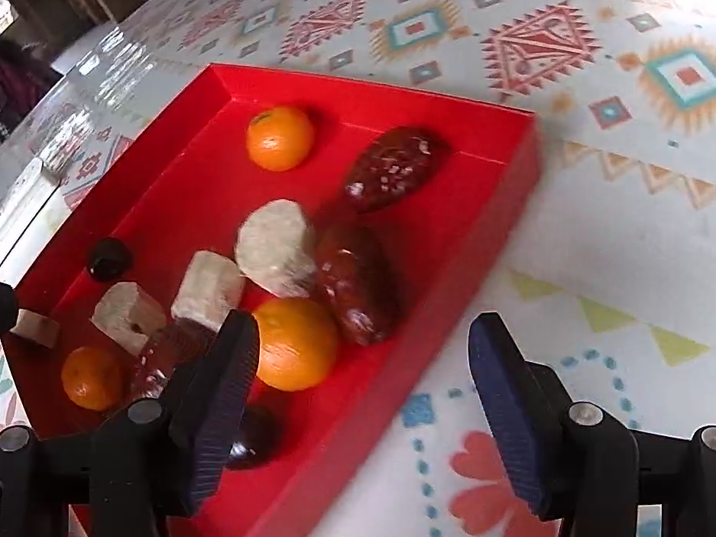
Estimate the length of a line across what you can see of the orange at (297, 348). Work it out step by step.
Physical size ~ 3.2 cm
Edges: (294, 298), (300, 390)
Apparent size = sqrt((300 - 294)**2 + (390 - 298)**2) = 92 px
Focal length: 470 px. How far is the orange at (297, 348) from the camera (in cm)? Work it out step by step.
Distance = focal length * physical size / apparent size = 470 * 3.2 / 92 = 16.3 cm
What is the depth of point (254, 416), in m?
0.147
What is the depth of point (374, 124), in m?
0.239
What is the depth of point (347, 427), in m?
0.124
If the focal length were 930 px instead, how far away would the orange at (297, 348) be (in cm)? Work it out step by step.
Distance = focal length * physical size / apparent size = 930 * 3.2 / 92 = 32.3 cm
